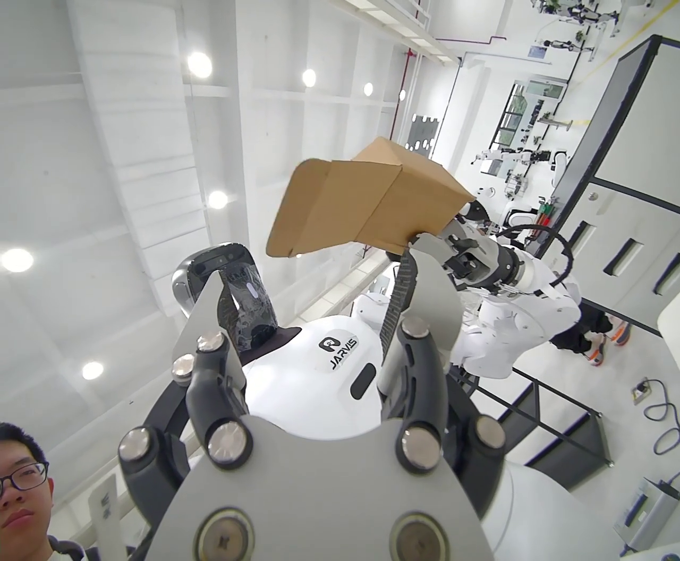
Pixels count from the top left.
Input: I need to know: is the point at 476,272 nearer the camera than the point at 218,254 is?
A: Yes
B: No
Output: A
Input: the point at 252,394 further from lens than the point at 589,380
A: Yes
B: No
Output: B
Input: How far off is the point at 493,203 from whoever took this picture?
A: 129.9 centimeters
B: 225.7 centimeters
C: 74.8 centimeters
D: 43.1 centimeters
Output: B
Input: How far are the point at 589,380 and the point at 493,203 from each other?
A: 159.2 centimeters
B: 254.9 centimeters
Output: A
